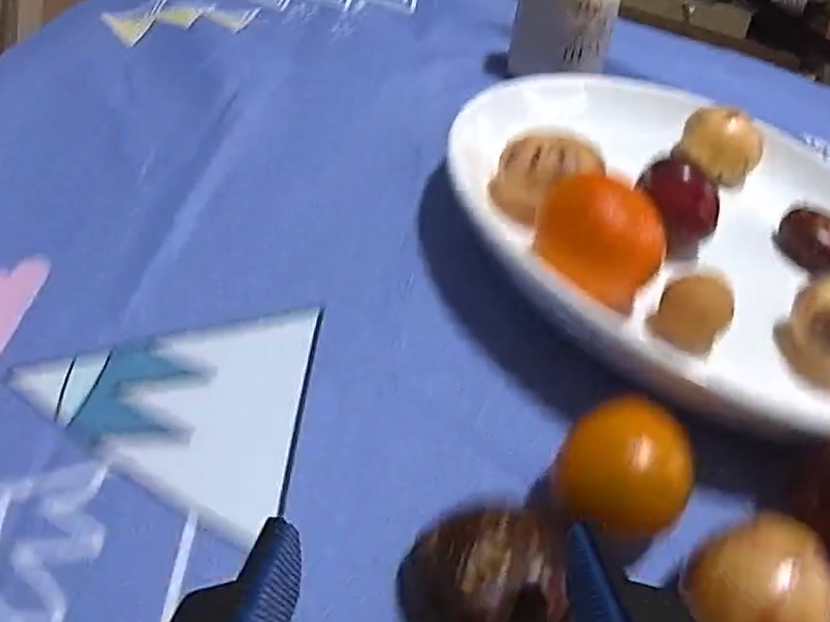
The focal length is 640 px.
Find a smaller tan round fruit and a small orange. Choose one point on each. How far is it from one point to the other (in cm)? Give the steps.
Smaller tan round fruit: at (697, 304), depth ≈ 20.4 cm
Small orange: at (598, 233), depth ≈ 19.9 cm
Offset in the image plane ≈ 4.3 cm
Depth offset = 20.4 - 19.9 = 0.5 cm
Total distance = √(offset in the image plane² + depth offset²) = √(4.3² + 0.5²) = 4.3 cm
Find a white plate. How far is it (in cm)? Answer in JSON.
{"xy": [645, 125], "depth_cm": 33.0}
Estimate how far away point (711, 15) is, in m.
1.125
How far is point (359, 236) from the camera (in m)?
0.252
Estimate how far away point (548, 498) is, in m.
0.180
